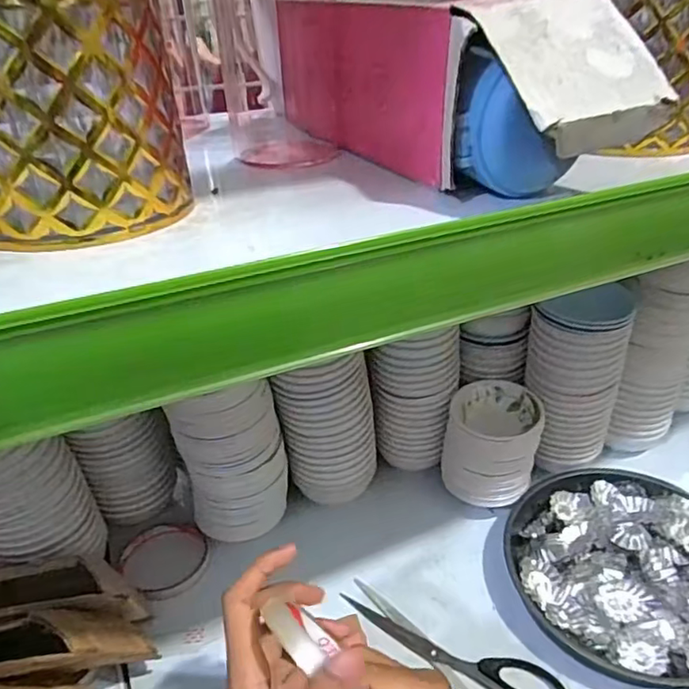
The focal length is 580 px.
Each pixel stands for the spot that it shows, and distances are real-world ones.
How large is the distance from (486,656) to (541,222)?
1.134 feet

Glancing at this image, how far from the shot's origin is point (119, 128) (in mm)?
238

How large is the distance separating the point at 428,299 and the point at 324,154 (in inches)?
6.49

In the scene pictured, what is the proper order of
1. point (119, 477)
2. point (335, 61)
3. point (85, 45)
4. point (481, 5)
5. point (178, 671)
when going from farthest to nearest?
point (119, 477), point (178, 671), point (335, 61), point (481, 5), point (85, 45)

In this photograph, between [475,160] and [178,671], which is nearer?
[475,160]

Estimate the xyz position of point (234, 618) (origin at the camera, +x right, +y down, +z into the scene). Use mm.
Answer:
(-61, 152, 312)

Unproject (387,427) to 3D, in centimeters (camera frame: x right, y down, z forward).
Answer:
(4.4, 8.5, 58.5)

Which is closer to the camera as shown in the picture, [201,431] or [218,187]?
[218,187]

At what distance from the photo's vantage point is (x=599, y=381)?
546mm

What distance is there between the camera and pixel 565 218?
0.276m

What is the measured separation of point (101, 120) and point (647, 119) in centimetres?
21.8

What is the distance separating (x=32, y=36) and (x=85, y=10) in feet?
0.068

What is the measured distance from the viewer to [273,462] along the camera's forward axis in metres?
0.529

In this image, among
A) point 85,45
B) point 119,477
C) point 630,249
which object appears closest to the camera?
point 85,45

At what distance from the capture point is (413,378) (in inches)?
22.13

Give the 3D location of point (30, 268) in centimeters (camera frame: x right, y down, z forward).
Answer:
(-11.7, -2.7, 22.8)

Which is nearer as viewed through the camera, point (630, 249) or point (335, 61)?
point (630, 249)

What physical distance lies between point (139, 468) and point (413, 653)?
0.970 feet

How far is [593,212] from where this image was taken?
28.2 cm

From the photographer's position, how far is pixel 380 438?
0.590m

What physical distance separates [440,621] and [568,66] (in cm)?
41.3

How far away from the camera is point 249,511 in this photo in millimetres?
523

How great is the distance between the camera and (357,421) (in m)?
0.555
